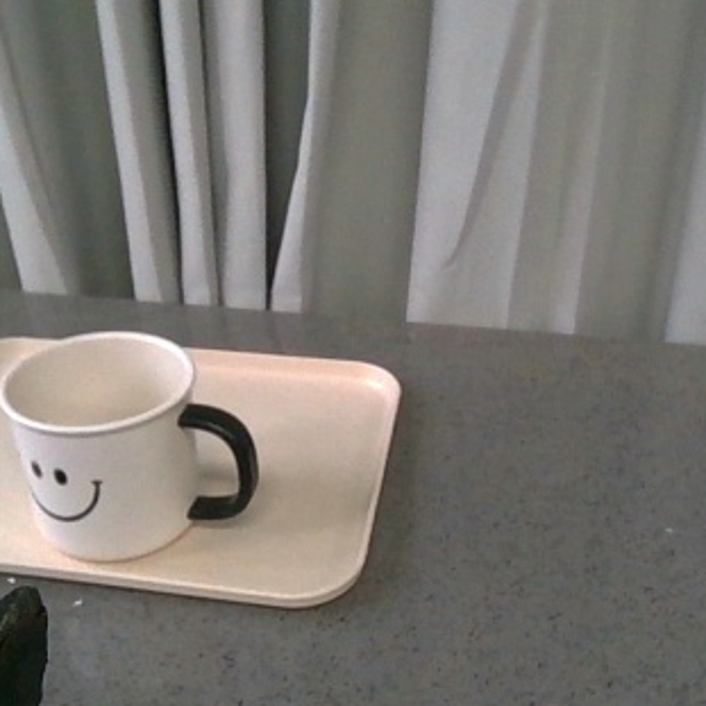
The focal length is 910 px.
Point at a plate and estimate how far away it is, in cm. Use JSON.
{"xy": [300, 475], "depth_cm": 52.3}
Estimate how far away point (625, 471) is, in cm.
52.9
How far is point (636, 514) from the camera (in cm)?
49.5
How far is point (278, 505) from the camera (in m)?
0.50
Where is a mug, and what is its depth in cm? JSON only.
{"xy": [98, 443], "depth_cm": 41.0}
